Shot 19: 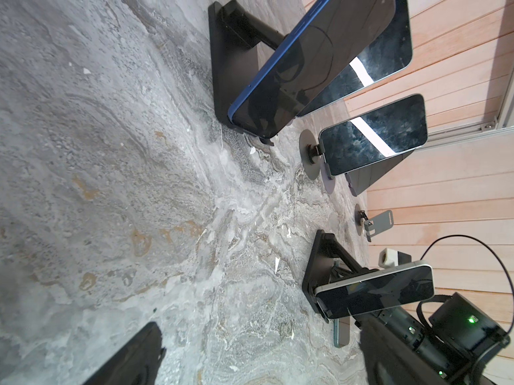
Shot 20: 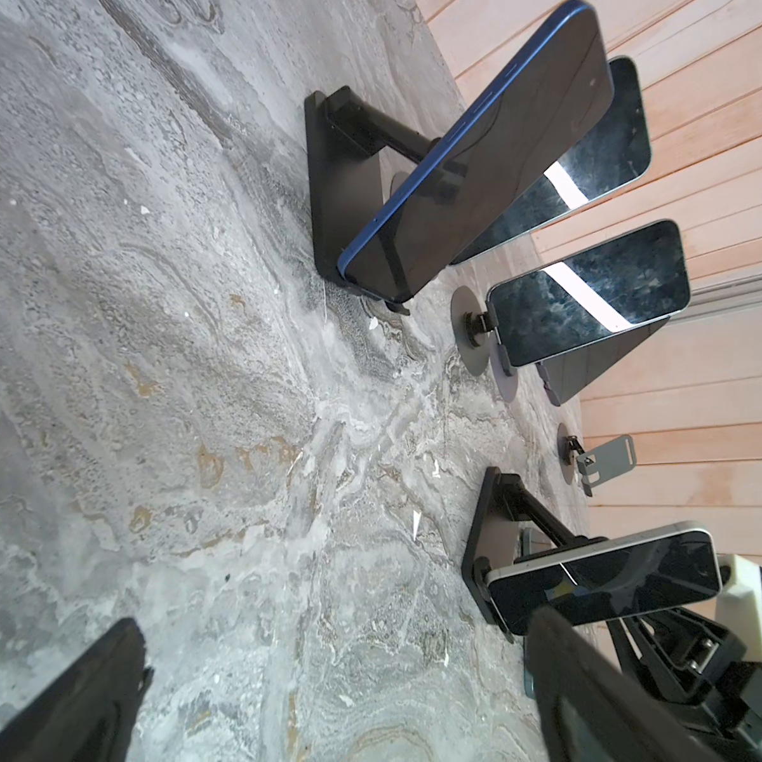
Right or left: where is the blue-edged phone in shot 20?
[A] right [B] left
[A] right
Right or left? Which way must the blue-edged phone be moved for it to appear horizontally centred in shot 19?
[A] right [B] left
[B] left
